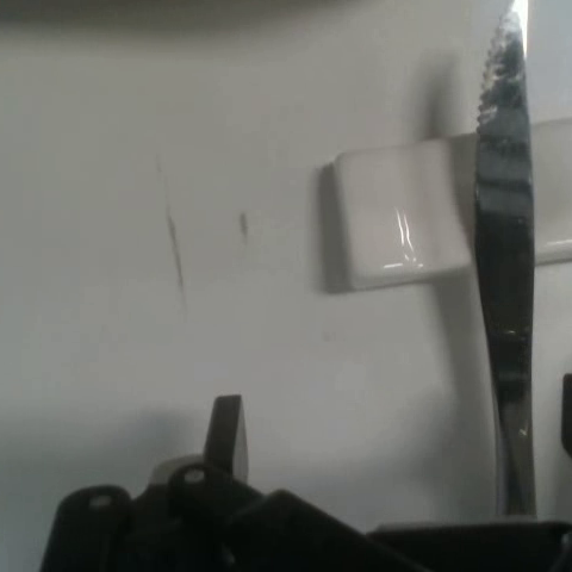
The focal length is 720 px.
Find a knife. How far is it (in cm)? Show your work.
Position in the image: (504, 255)
Edges: (476, 257), (533, 257)
Size in pixels = 533 - 476 = 57 px
Real size ≈ 1.6 cm
Distance from the camera = focal length × real size / size in pixels = 720 × 1.6 / 57 = 20.2 cm
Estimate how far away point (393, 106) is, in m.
0.240
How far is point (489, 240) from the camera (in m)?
0.216
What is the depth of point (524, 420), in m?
0.223
